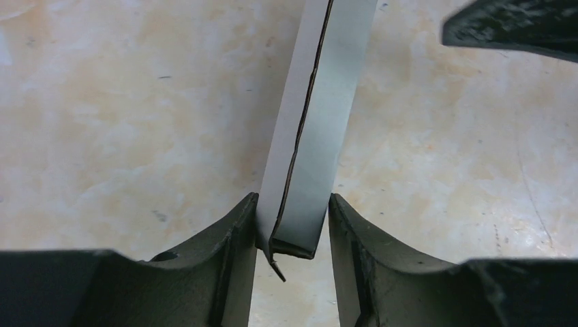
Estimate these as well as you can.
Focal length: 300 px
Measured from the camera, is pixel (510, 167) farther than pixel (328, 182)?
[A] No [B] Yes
B
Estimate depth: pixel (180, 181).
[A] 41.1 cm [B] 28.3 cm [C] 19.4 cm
C
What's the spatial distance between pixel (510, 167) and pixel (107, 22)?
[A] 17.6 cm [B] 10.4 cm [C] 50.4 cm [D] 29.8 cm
D
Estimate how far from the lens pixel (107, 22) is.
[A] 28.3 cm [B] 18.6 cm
B
